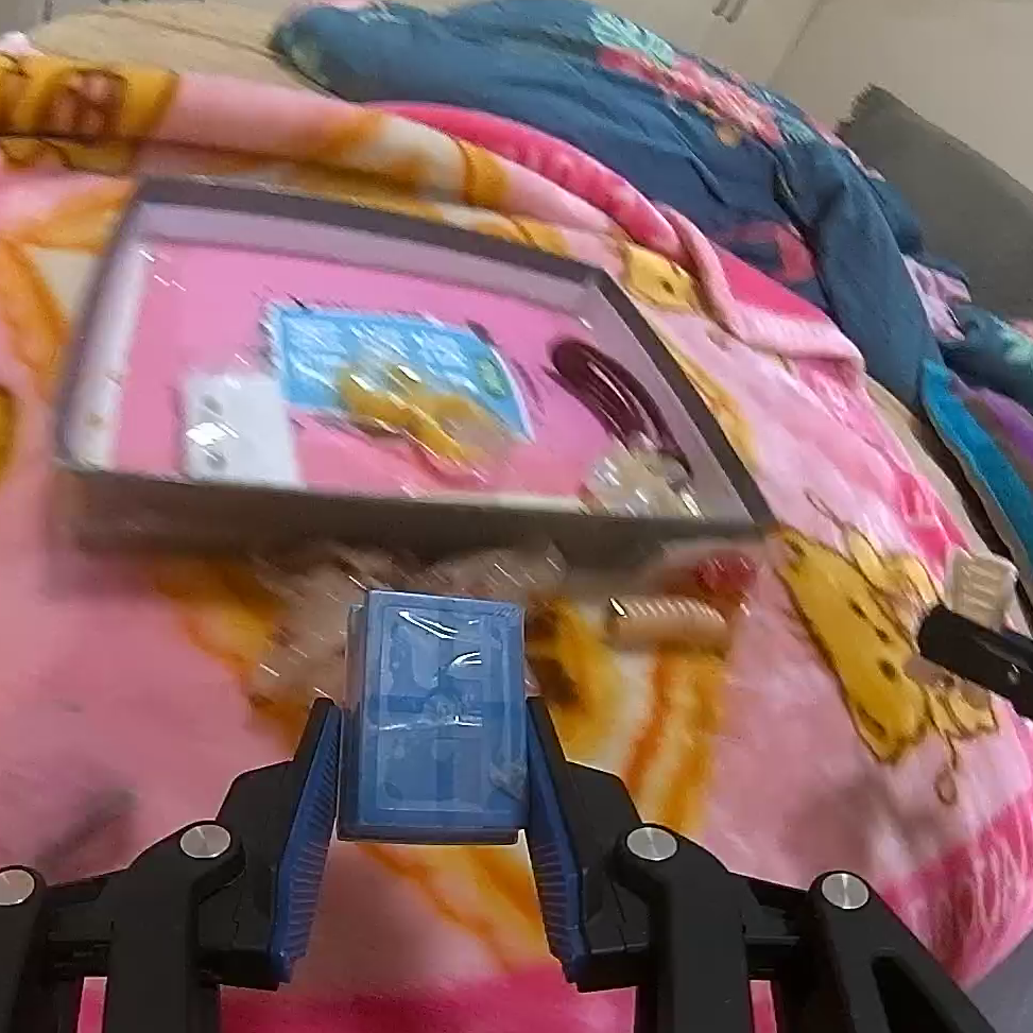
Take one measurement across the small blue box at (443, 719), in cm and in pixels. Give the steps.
Real size: about 2.9 cm
Edge pixels: (347, 714), (525, 724)
Size in pixels = sqrt((525 - 347)^2 + (724 - 714)^2) = 178 px
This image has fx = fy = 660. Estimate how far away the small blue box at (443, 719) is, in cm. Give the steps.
Depth = focal length * real size / size in pixels = 660 * 2.9 / 178 = 10.8 cm
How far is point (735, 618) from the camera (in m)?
0.267
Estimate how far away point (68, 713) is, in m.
0.160
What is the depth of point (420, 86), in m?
0.555
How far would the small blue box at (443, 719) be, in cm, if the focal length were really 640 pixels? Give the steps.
Depth = focal length * real size / size in pixels = 640 * 2.9 / 178 = 10.4 cm
